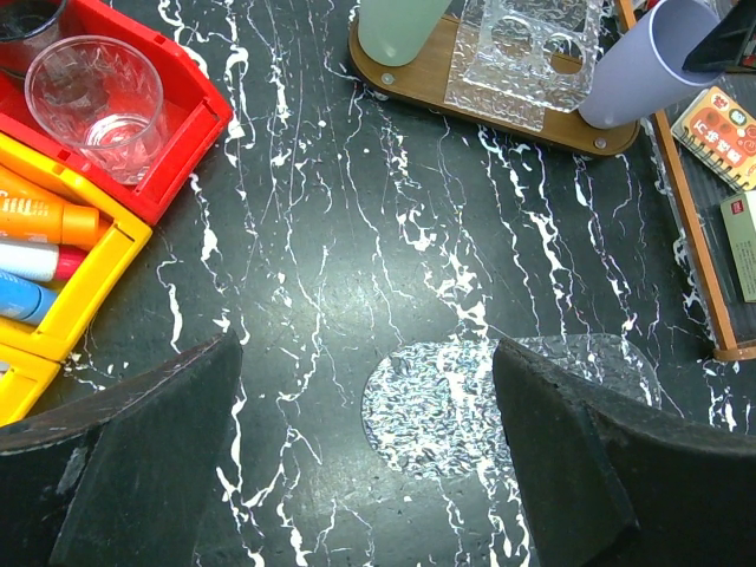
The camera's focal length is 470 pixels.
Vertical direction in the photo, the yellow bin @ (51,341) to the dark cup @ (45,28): up.
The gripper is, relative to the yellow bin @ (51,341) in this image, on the right.
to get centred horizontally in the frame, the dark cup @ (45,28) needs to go right.
